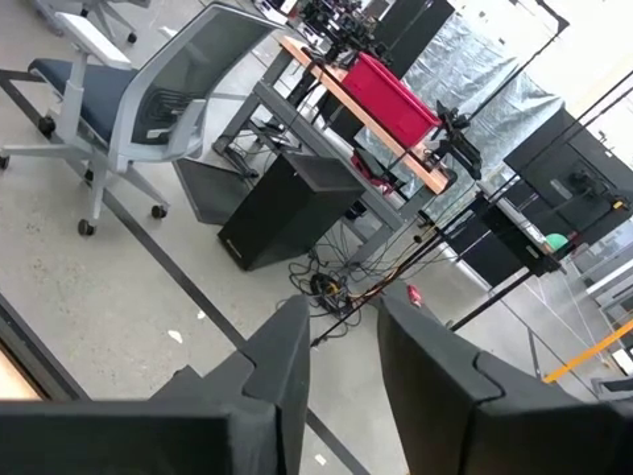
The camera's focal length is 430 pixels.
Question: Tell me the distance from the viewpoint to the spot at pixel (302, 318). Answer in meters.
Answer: 0.1

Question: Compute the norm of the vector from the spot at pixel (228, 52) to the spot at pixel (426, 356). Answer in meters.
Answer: 1.5

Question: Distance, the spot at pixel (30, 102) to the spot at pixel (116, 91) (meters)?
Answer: 0.8

